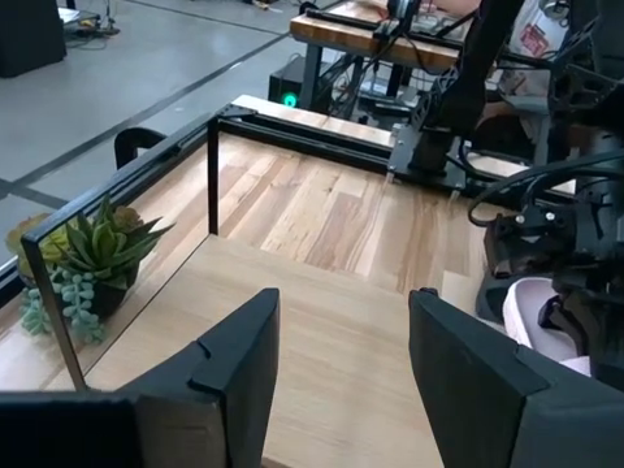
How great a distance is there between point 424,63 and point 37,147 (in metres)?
2.117

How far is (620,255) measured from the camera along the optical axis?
0.269 metres

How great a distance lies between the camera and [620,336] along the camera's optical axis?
28.4cm

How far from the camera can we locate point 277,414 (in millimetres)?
309

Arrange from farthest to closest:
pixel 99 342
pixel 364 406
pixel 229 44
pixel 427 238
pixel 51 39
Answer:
pixel 229 44
pixel 51 39
pixel 427 238
pixel 99 342
pixel 364 406

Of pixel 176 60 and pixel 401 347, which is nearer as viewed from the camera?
pixel 401 347

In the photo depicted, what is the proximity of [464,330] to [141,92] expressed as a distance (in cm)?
349.2

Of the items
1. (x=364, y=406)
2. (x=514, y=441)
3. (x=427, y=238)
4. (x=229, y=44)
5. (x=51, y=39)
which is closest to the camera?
(x=514, y=441)

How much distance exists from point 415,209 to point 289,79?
1.742 metres

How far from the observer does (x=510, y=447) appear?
6.2 cm

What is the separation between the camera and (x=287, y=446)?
0.290m

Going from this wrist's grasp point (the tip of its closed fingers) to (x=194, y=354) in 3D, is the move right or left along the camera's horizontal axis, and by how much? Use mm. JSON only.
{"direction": "left", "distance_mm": 30}

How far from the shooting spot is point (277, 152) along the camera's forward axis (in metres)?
0.731

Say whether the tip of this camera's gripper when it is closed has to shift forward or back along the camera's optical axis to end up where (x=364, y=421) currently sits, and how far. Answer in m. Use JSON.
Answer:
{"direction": "forward", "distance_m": 0.202}

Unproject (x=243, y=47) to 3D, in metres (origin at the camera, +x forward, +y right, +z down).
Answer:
(4.363, -0.706, -1.932)

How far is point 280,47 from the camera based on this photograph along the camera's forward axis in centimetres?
454.9

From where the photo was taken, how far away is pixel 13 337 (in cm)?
37.3

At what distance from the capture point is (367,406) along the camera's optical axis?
0.323 m

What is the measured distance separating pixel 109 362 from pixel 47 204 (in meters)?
1.990

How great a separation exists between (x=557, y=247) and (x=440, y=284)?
8.09 inches

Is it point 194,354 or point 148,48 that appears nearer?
point 194,354

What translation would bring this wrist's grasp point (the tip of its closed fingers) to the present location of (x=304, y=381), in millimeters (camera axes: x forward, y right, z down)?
(223, -16, 97)

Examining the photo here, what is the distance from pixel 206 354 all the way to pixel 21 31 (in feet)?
12.524

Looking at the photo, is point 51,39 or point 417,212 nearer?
point 417,212

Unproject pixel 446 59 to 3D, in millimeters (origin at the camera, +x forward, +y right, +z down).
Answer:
(1558, 499, -648)

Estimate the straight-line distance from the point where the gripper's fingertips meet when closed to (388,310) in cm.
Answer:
31.0

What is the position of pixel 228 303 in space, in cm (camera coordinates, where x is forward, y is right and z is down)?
(38.4, -7.6, 6.4)
